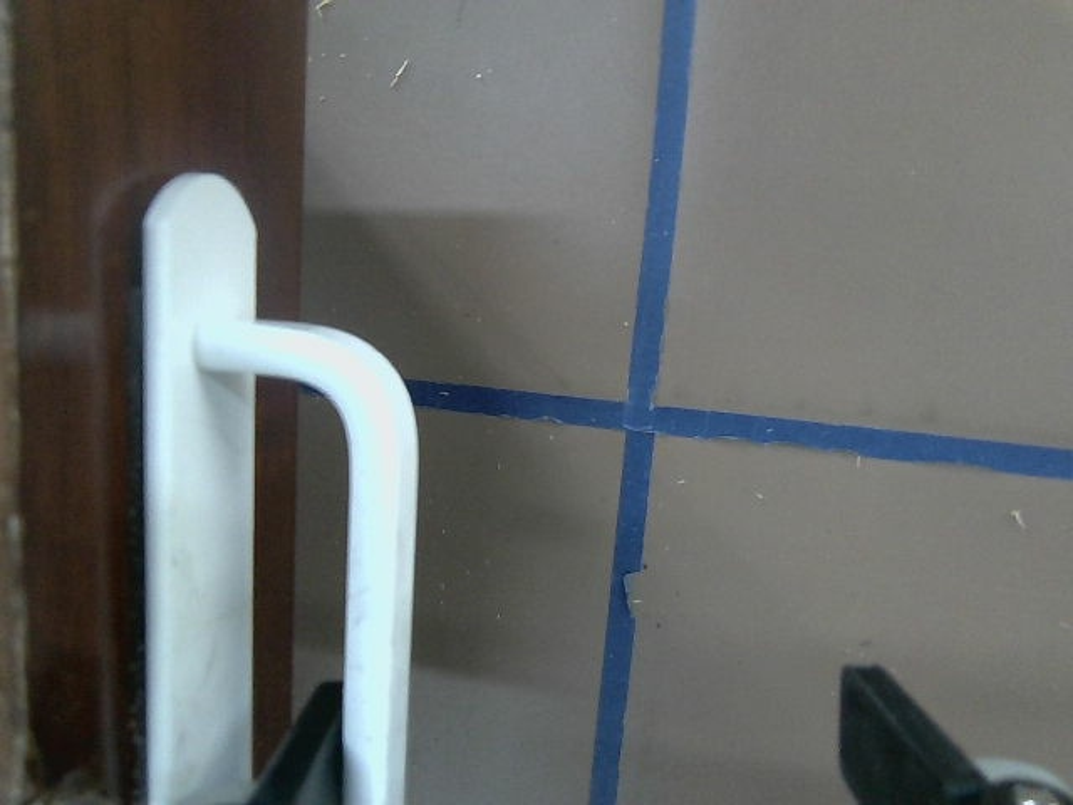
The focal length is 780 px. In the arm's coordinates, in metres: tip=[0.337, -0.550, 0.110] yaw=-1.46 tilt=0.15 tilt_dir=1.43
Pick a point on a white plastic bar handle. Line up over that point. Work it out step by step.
White plastic bar handle: at (378, 555)
Where the gripper would land: (622, 549)
Offset right in the picture ≈ -0.030 m
Offset up in the picture ≈ 0.038 m
Picture right, in the arm's axes = (cos(yaw), sin(yaw)) = (cos(-1.46), sin(-1.46)) = (0.111, -0.994)
Picture up, in the arm's axes = (-sin(yaw), cos(yaw)) = (0.994, 0.111)
Move = offset right × picture right + offset up × picture up = -0.030 × (0.111, -0.994) + 0.038 × (0.994, 0.111) = (0.034, 0.034) m
Goal = tip + move = (0.337, -0.550) + (0.034, 0.034) = (0.371, -0.516) m
Distance to move = √(0.034² + 0.034²) = 0.048 m
Lined up before the move (within 0.02 m)? 0.048 ≥ 0.02, so no
